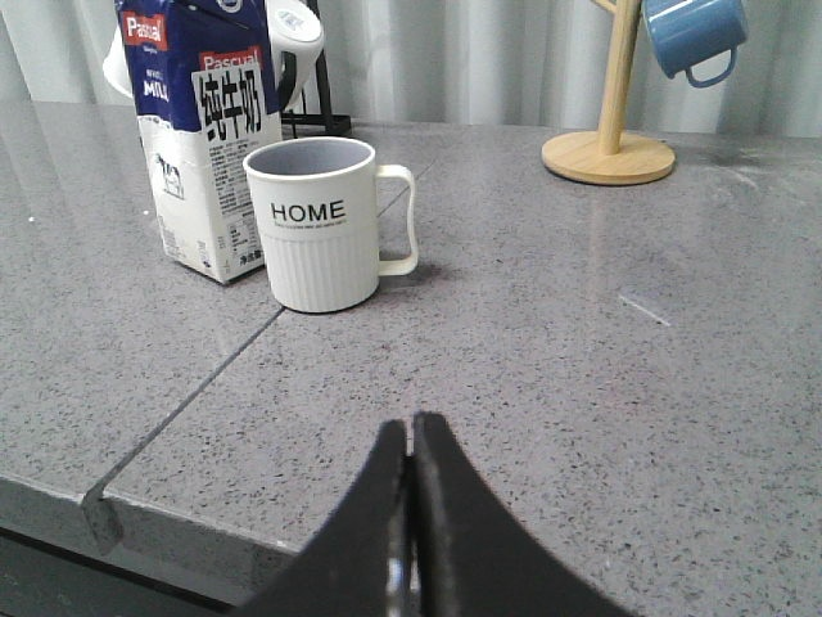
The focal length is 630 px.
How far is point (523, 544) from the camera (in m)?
0.073
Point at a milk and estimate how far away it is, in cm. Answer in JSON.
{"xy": [207, 143], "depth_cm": 40.2}
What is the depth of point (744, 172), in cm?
60.1
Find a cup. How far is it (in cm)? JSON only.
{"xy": [324, 225], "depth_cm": 38.4}
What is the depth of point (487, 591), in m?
0.063
